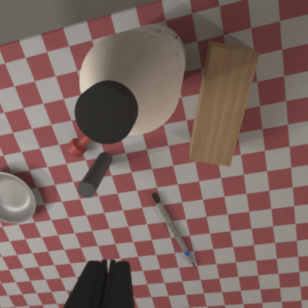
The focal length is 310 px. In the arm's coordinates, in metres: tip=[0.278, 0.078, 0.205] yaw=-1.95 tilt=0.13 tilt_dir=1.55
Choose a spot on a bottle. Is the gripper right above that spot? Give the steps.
Bottle: pixel (137, 71)
Going straight down, the gripper lands at: (158, 124)
Error right in the picture ~ -0.011 m
Error up in the picture ~ 0.040 m
Picture right, in the arm's axes = (cos(yaw), sin(yaw)) = (cos(-1.95), sin(-1.95)) = (-0.370, -0.929)
Picture up, in the arm's axes = (-sin(yaw), cos(yaw)) = (0.929, -0.370)
Move = error right * picture right + error up * picture up = -0.011 * (-0.370, -0.929) + 0.040 * (0.929, -0.370) = (0.041, -0.005) m
Target = tip + move = (0.278, 0.078) + (0.041, -0.005) = (0.319, 0.073) m
Distance to move = sqrt(0.041**2 + (-0.005)**2) = 0.041 m
Lined up (within 0.02 m)? 0.041 >= 0.02, so no
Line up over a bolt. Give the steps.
Bolt: pixel (78, 145)
Going straight down, the gripper lands at: (158, 124)
Error right in the picture ~ -0.112 m
Error up in the picture ~ -0.081 m
Picture right, in the arm's axes = (cos(yaw), sin(yaw)) = (cos(-1.95), sin(-1.95)) = (-0.370, -0.929)
Picture up, in the arm's axes = (-sin(yaw), cos(yaw)) = (0.929, -0.370)
Move = error right * picture right + error up * picture up = -0.112 * (-0.370, -0.929) + (-0.081) * (0.929, -0.370) = (-0.034, 0.134) m
Target = tip + move = (0.278, 0.078) + (-0.034, 0.134) = (0.244, 0.212) m
Distance to move = sqrt((-0.034)**2 + 0.134**2) = 0.138 m
Lined up to begin with (within 0.02 m)? 0.138 >= 0.02, so no
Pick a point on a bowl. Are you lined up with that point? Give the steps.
Bowl: pixel (6, 197)
Going straight down, the gripper lands at: (158, 124)
Error right in the picture ~ -0.232 m
Error up in the picture ~ -0.176 m
Picture right, in the arm's axes = (cos(yaw), sin(yaw)) = (cos(-1.95), sin(-1.95)) = (-0.370, -0.929)
Picture up, in the arm's axes = (-sin(yaw), cos(yaw)) = (0.929, -0.370)
Move = error right * picture right + error up * picture up = -0.232 * (-0.370, -0.929) + (-0.176) * (0.929, -0.370) = (-0.078, 0.281) m
Target = tip + move = (0.278, 0.078) + (-0.078, 0.281) = (0.200, 0.359) m
Distance to move = sqrt((-0.078)**2 + 0.281**2) = 0.292 m
Lined up (within 0.02 m)? 0.292 >= 0.02, so no
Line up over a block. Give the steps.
Block: pixel (222, 102)
Going straight down, the gripper lands at: (158, 124)
Error right in the picture ~ 0.052 m
Error up in the picture ~ -0.008 m, after correcting for the viewing angle (in raw pixels, the point is above the landing spot)
Picture right, in the arm's axes = (cos(yaw), sin(yaw)) = (cos(-1.95), sin(-1.95)) = (-0.370, -0.929)
Picture up, in the arm's axes = (-sin(yaw), cos(yaw)) = (0.929, -0.370)
Move = error right * picture right + error up * picture up = 0.052 * (-0.370, -0.929) + (-0.008) * (0.929, -0.370) = (-0.027, -0.045) m
Target = tip + move = (0.278, 0.078) + (-0.027, -0.045) = (0.251, 0.033) m
Distance to move = sqrt((-0.027)**2 + (-0.045)**2) = 0.052 m
Lined up to begin with (within 0.02 m)? 0.052 >= 0.02, so no
